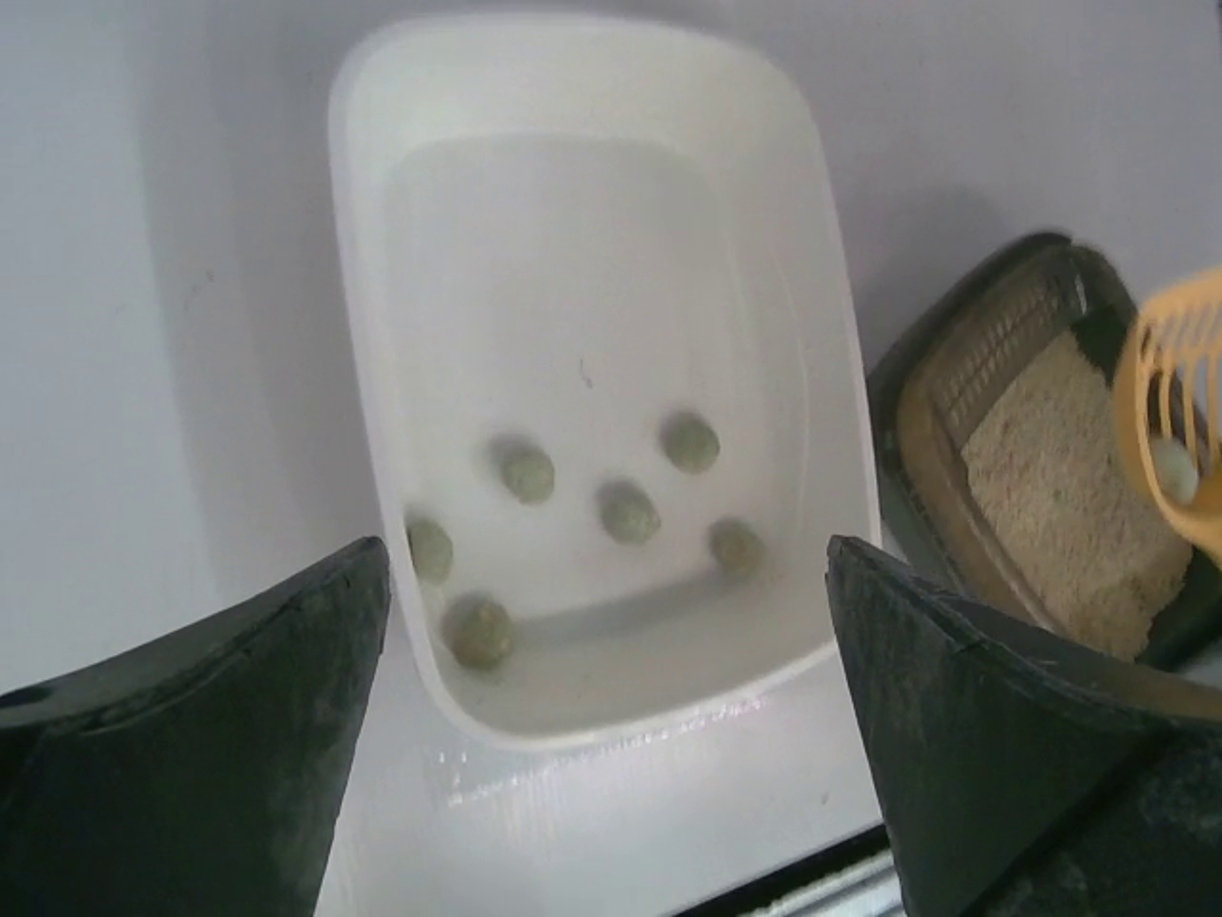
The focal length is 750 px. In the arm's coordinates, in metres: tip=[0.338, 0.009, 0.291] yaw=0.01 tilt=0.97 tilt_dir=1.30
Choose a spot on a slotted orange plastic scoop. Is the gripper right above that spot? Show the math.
Slotted orange plastic scoop: pixel (1173, 348)
Going straight down, the gripper lands at: (418, 515)
Error right in the picture ≈ 0.268 m
Error up in the picture ≈ 0.069 m
Picture right, in the arm's axes = (cos(yaw), sin(yaw)) = (cos(0.01), sin(0.01)) = (1.000, 0.010)
Picture up, in the arm's axes = (-sin(yaw), cos(yaw)) = (-0.010, 1.000)
Move = error right * picture right + error up * picture up = 0.268 * (1.000, 0.010) + 0.069 * (-0.010, 1.000) = (0.267, 0.072) m
Target = tip + move = (0.338, 0.009) + (0.267, 0.072) = (0.605, 0.081) m
Length of the move = sqrt(0.267^2 + 0.072^2) = 0.277 m
Lined up (within 0.02 m)? 0.277 >= 0.02, so no
